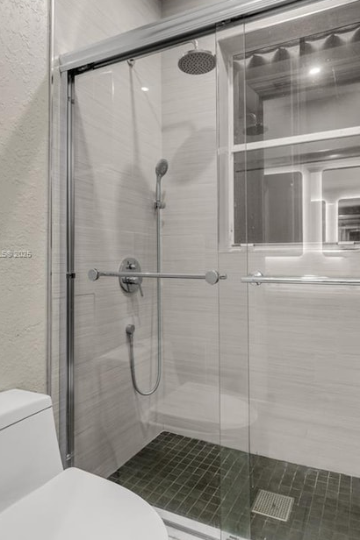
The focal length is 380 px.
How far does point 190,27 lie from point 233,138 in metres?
0.39

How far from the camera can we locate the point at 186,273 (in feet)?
4.51

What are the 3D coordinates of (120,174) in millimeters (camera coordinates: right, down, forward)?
(-229, -379, 1481)

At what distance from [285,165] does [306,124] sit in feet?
0.62

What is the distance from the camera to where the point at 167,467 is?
147 centimetres

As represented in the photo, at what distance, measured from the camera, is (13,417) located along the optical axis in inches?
42.2

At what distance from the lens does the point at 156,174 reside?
1.42 meters

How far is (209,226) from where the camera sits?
1333mm

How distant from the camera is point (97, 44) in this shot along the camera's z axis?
138 centimetres

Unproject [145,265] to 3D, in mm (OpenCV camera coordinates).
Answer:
(-130, -22, 1463)

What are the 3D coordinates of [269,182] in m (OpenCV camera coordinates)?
(0.37, -0.36, 1.52)

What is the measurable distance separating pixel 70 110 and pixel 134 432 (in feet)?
4.24

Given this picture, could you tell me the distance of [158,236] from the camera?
4.68ft

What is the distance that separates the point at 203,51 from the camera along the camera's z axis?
130cm

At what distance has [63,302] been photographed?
146 cm

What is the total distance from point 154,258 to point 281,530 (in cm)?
100

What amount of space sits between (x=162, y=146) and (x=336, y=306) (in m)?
0.95

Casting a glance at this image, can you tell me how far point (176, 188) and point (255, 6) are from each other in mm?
633
